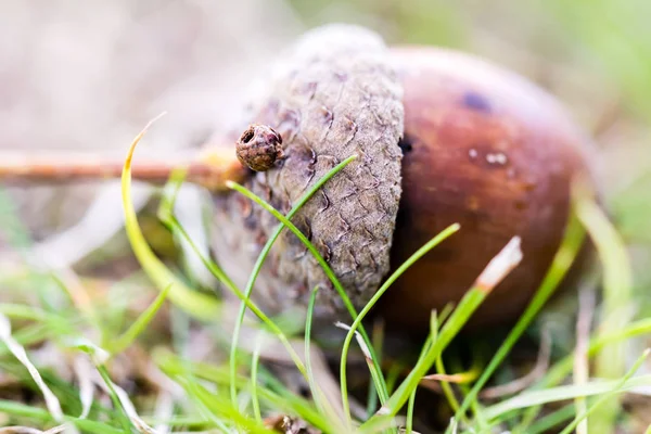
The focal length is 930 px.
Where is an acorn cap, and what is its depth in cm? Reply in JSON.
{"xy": [315, 140], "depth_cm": 5.2}
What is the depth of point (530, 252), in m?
0.057
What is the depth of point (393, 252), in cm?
5.4
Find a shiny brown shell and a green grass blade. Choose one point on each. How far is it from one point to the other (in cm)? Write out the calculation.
Shiny brown shell: pixel (476, 181), depth ~ 5.5 cm
Green grass blade: pixel (266, 253), depth ~ 4.9 cm
Gap across the image ~ 1.3 cm
Depth gap = 5.5 - 4.9 = 0.6 cm
Total distance = sqrt(gap across the image**2 + depth gap**2) = sqrt(1.3**2 + 0.6**2) = 1.4 cm
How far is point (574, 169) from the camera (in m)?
0.059
